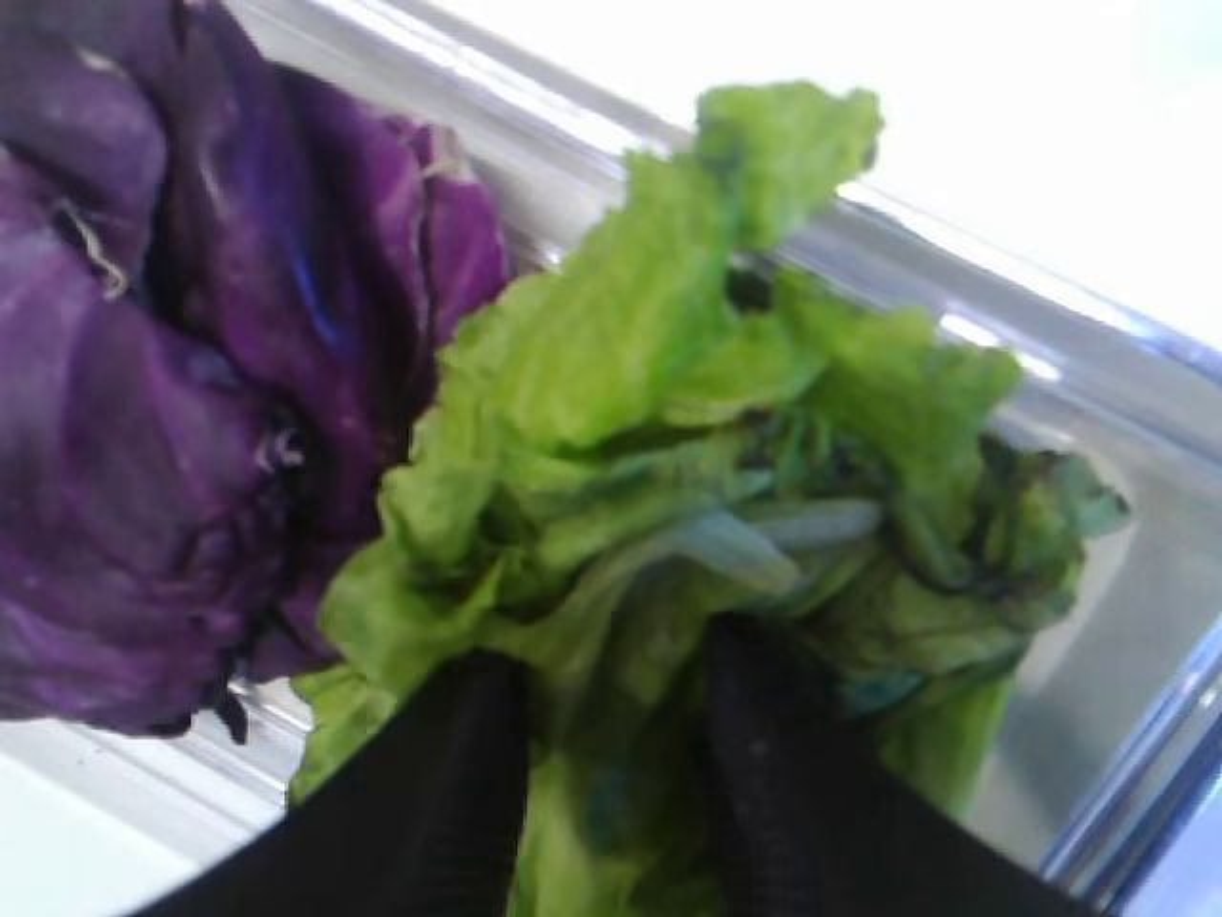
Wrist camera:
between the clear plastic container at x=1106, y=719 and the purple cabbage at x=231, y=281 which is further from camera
the clear plastic container
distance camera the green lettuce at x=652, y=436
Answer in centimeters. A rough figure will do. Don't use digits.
nine centimetres
